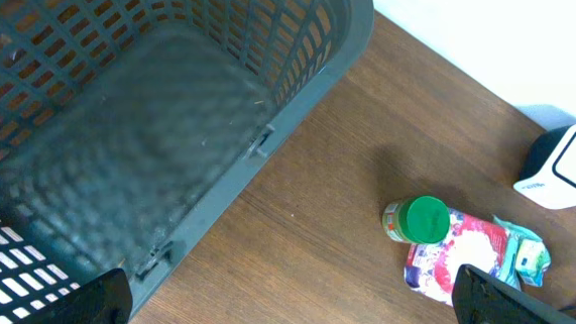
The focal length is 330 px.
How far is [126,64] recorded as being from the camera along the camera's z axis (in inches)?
18.67

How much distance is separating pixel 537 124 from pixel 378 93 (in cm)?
31.5

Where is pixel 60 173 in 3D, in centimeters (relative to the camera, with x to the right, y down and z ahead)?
(-30.3, 1.5, 43.7)

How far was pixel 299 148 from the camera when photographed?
52.5 centimetres

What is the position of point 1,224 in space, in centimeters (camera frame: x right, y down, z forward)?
(-34.3, 7.5, 39.4)

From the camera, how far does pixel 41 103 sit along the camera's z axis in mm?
410

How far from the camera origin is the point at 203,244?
47.6 centimetres

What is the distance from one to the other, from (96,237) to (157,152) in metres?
0.135

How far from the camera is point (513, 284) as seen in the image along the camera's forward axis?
486 mm

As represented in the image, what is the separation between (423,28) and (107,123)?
54.0cm

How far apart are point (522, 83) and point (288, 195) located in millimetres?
449

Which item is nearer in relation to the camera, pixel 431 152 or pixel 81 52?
pixel 81 52

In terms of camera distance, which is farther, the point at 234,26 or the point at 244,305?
the point at 244,305

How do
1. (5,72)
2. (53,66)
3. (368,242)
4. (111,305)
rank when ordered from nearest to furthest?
(111,305)
(5,72)
(53,66)
(368,242)

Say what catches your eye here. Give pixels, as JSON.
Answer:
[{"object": "grey basket", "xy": [313, 58]}]

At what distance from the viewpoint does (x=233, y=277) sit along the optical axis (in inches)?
18.63

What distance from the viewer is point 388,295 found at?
1.635 ft

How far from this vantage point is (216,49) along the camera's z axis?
1.638 ft
